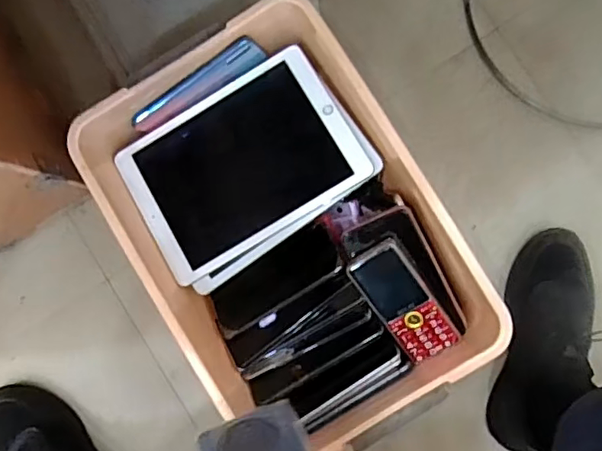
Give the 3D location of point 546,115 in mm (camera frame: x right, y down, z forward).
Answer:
(312, -140, 713)

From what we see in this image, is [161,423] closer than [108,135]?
No

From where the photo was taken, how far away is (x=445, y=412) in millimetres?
752

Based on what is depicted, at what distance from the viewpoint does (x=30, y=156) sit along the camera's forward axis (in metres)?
0.58

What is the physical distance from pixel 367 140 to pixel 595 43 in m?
0.37

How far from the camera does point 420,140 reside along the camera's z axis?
714 mm

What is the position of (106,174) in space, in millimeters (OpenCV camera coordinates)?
(-214, -57, 618)

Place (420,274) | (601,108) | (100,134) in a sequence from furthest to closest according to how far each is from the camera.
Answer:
(601,108)
(100,134)
(420,274)

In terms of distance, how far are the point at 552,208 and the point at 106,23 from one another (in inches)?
24.51

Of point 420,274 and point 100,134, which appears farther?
point 100,134

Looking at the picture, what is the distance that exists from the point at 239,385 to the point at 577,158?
0.50 meters

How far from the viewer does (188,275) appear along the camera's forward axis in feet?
1.96

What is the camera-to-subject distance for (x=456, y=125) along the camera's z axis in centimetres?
71.2

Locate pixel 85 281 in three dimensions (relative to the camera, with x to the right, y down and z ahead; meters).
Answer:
(-0.286, 0.074, 0.745)

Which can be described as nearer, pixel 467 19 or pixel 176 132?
pixel 176 132

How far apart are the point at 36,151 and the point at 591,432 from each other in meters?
0.60

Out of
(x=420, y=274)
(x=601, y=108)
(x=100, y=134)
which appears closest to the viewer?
(x=420, y=274)

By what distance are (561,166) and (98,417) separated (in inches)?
26.95

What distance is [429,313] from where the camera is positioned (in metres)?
0.57

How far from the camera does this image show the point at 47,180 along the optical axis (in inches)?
24.04

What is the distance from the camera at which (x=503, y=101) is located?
0.71 meters

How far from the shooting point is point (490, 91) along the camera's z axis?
2.350 feet

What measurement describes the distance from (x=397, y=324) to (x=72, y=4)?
58.0 centimetres
